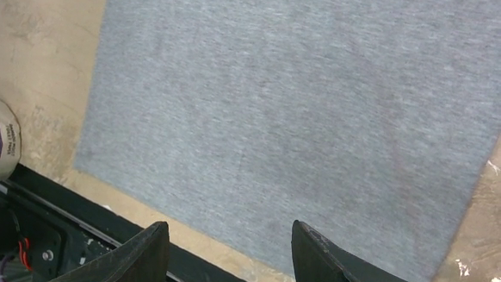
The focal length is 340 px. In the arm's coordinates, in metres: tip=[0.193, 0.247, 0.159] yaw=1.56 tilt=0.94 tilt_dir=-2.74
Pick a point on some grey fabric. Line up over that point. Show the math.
Grey fabric: pixel (258, 103)
Spot straight below the gripper: (315, 203)
Error right in the picture ≈ -0.048 m
Error up in the picture ≈ 0.083 m
Picture right, in the arm's axes = (cos(yaw), sin(yaw)) = (cos(1.56), sin(1.56)) = (0.011, 1.000)
Picture up, in the arm's axes = (-sin(yaw), cos(yaw)) = (-1.000, 0.011)
Move = error right * picture right + error up * picture up = -0.048 * (0.011, 1.000) + 0.083 * (-1.000, 0.011) = (-0.084, -0.047) m
New position = tip + move = (0.193, 0.247) + (-0.084, -0.047) = (0.109, 0.200) m
Length of the move = sqrt((-0.084)^2 + (-0.047)^2) = 0.096 m
Lined up before the move (within 0.02 m)? 0.096 >= 0.02, so no
